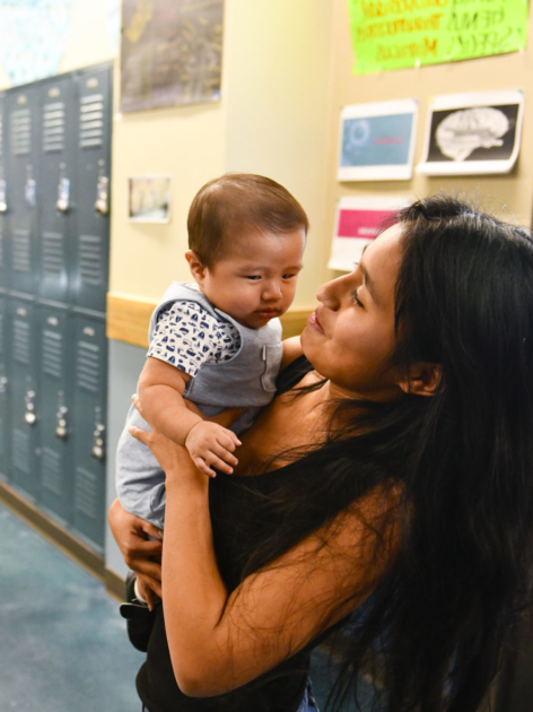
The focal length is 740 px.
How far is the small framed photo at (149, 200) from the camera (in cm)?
251.5
